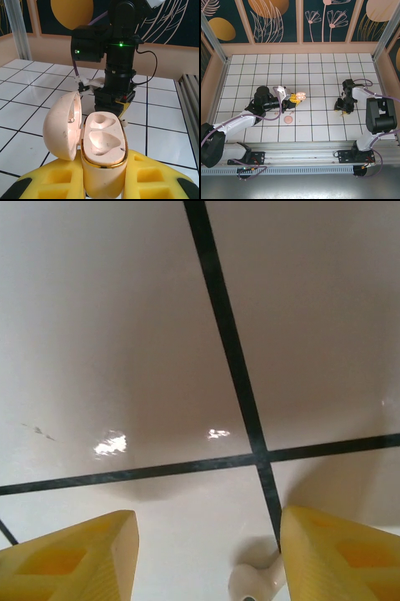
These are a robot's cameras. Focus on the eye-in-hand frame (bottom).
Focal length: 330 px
How far am I from the earbud at pixel (255,585), measured at the fingertips? (in inches) A rough figure will do.
1
